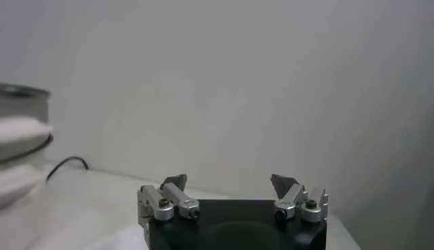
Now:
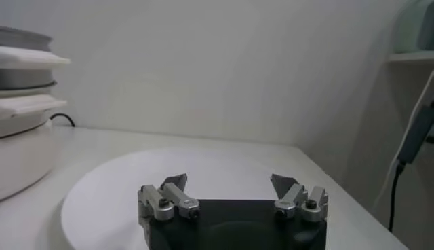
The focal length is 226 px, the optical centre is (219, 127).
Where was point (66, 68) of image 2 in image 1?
[85, 109]
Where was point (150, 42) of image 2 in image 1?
[170, 86]
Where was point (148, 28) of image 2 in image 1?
[168, 71]
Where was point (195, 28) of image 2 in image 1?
[219, 72]
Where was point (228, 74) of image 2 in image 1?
[254, 123]
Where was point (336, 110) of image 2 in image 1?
[391, 172]
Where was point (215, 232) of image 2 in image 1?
on the gripper
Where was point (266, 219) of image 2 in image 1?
on the gripper
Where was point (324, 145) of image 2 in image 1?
[375, 215]
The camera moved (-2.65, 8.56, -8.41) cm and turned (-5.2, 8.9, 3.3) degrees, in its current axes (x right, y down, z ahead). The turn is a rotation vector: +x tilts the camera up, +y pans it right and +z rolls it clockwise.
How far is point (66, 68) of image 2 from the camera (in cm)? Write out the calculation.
Same point in image 1: (85, 109)
Lens distortion: small
Corrected for the turn = (85, 109) rotated by (5.2, -8.9, -3.3) degrees = (29, 95)
Disparity in x = 29 - 66 = -37 px
Pixels from centre = 29 - 219 = -190 px
Depth = (focal length * move right - pixels from centre * move ahead) / disparity = (226 * (-2.65) - (-190) * (-8.41)) / (-37) = (-598.9 - 1597.9) / (-37) = -2196.8 / (-37) = 59.4 cm
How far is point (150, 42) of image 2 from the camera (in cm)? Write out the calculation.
Same point in image 1: (170, 86)
Lens distortion: small
Corrected for the turn = (170, 86) rotated by (5.2, -8.9, -3.3) degrees = (127, 66)
Disparity in y = 66 - 42 = 24 px
Pixels from centre = 66 - 127 = -61 px
Depth = (focal length * move down - pixels from centre * move ahead) / disparity = (226 * 8.56 - (-61) * (-8.41)) / 24 = (1934.56 - 513.01) / 24 = 1421.55 / 24 = 59.2 cm
